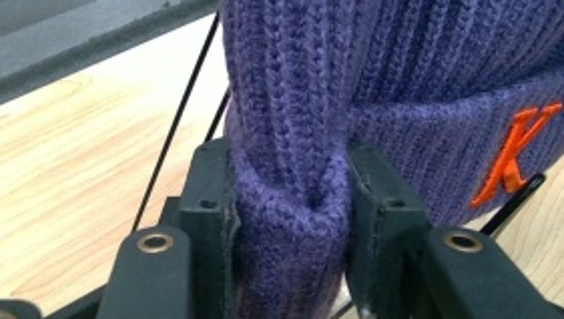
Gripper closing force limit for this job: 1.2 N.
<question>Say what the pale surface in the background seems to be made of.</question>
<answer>Wood, or a wood-look laminate.</answer>
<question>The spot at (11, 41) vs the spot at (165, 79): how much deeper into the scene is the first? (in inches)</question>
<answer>34.7 in</answer>
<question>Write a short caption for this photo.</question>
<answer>Gripper holding a purple knit item</answer>
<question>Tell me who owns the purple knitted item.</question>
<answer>Can't tell from the photo.</answer>
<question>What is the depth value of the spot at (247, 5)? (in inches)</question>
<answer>2.6 in</answer>
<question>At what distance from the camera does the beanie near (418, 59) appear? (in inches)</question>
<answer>3.7 in</answer>
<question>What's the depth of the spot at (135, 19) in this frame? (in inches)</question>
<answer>55.7 in</answer>
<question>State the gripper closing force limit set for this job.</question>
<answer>The gripper closing force limit is 1.2 N.</answer>
